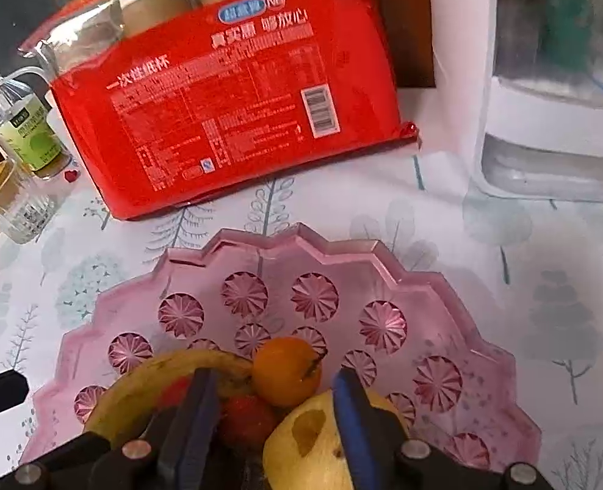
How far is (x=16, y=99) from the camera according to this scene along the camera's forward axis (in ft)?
1.195

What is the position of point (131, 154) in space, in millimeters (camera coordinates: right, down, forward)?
(-140, -79, 283)

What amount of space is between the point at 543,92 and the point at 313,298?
0.192m

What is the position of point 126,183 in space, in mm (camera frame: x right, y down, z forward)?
(-153, -57, 299)

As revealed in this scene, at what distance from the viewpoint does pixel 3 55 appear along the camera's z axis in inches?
15.30

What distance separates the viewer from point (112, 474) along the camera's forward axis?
2.37 inches

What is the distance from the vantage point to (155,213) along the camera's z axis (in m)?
0.347

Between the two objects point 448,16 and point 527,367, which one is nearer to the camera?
point 527,367

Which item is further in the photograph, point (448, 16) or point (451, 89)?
point (451, 89)

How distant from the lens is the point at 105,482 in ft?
0.188

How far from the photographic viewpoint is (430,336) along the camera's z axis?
0.176 m

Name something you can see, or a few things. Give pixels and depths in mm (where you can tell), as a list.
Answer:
- pink glass fruit plate (273, 251)
- yellow pear (315, 465): 139 mm

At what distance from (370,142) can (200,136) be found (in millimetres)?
141

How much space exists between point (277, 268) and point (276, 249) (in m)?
0.012

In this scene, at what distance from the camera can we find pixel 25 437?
22.8cm

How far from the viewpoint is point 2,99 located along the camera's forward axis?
1.152ft

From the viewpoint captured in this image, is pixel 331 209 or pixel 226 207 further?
pixel 226 207

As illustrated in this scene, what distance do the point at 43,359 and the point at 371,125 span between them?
36.0 cm
